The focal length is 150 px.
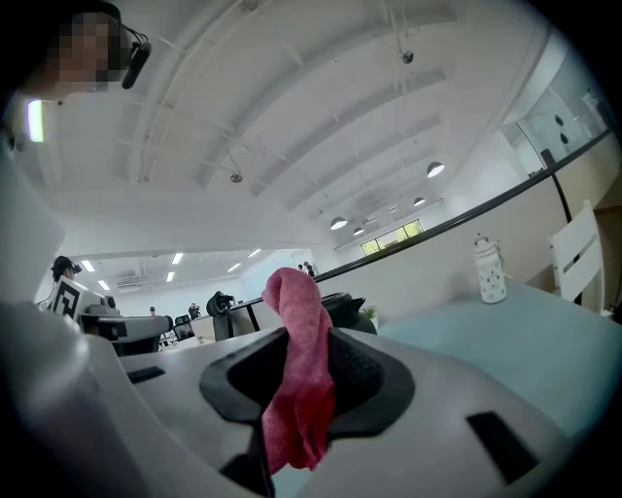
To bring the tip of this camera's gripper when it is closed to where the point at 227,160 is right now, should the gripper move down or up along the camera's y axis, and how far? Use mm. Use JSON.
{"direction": "up", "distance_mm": 1759}

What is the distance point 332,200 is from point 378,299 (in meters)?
5.271

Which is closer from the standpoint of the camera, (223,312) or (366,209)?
(223,312)

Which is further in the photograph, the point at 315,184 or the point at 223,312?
the point at 315,184

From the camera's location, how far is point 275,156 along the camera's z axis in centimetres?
282.1

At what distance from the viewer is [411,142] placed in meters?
3.064

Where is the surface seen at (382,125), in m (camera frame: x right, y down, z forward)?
(1.715, -3.051, 2.640)

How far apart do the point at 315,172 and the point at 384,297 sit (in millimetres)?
4065

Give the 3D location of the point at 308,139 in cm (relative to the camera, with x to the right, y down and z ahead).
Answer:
(-4.5, -245.3, 269.0)

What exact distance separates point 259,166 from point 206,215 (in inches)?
60.25

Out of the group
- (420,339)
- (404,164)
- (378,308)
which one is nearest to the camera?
(420,339)

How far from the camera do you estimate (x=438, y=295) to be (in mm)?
405

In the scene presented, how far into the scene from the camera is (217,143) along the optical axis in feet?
6.182

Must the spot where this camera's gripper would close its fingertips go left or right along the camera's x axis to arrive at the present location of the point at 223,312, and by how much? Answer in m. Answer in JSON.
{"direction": "left", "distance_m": 0.570}

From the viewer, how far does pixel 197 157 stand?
1919mm

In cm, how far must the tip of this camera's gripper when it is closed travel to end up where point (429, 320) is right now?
47.7

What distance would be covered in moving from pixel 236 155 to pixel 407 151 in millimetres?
4639

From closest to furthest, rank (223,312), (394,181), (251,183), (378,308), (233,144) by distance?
1. (378,308)
2. (223,312)
3. (233,144)
4. (251,183)
5. (394,181)

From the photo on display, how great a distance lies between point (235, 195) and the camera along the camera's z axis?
124.28 inches

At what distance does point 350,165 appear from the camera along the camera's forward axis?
12.271 feet

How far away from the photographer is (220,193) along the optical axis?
2.802 m

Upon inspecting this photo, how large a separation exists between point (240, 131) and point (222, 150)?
480 millimetres

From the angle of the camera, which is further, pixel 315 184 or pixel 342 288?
pixel 315 184

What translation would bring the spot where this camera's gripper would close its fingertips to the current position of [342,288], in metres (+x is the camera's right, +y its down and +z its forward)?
(0.136, 0.088, 0.470)

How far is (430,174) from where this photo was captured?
2.773 m

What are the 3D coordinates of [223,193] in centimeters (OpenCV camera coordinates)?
(-196.8, -135.9, 287.2)

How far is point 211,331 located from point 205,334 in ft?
0.867
